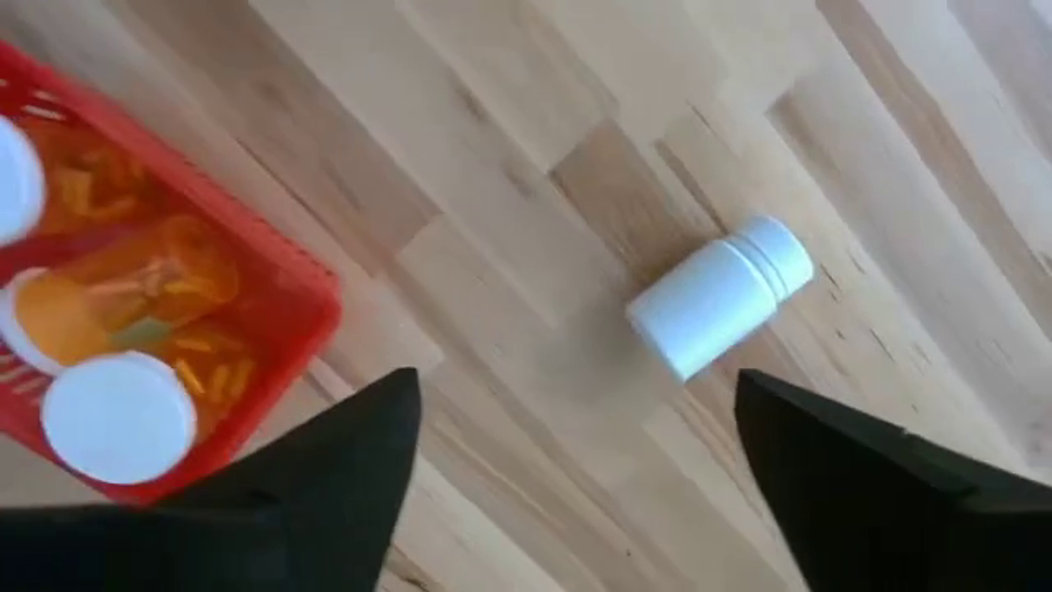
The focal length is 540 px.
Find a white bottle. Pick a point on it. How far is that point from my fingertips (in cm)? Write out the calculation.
Where the fingertips would meet: at (585, 388), depth ≈ 10.9 cm
White bottle: at (717, 296), depth ≈ 21.1 cm
Forward = object depth − fingertip depth = 21.1 − 10.9 = 10.2 cm
Right of the fingertips ≈ 6.2 cm
Down from the fingertips ≈ -1.9 cm
Distance = √(forward² + right² + down²) = √(10.2² + 6.2² + (-1.9)²) = 12.1 cm
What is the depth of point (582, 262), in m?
0.24
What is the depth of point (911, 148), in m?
0.24
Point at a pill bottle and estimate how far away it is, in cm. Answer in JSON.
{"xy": [86, 309], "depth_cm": 19.7}
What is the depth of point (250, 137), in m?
0.23
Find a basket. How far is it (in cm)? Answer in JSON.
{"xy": [290, 298], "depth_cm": 23.7}
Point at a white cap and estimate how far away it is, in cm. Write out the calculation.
Position in the image: (119, 413)
Opposite edges: (50, 443), (189, 397)
Span in the image = √((189 − 50)² + (443 − 397)²) = 146 px
Physical span ≈ 4.7 cm
Distance = focal length × physical span ÷ span in the image = 540 × 4.7 ÷ 146 = 17.4 cm
